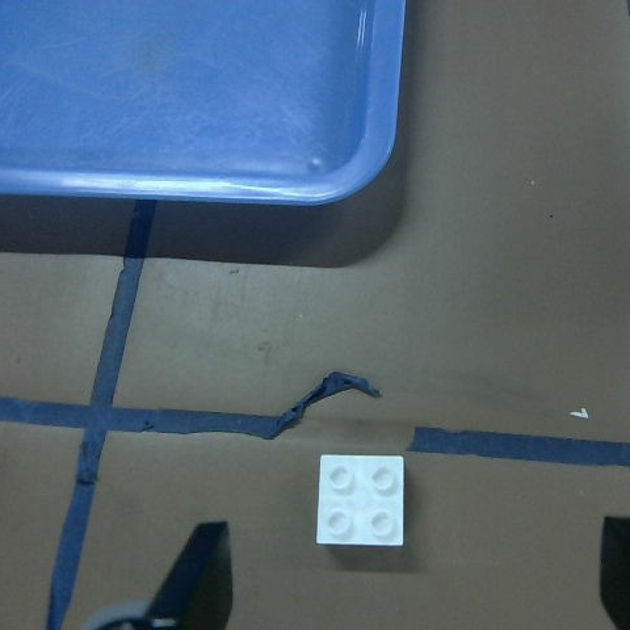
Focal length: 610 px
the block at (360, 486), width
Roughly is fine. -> 3 centimeters
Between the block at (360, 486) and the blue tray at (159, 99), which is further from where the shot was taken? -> the blue tray
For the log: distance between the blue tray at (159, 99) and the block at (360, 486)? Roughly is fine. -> 22 centimeters
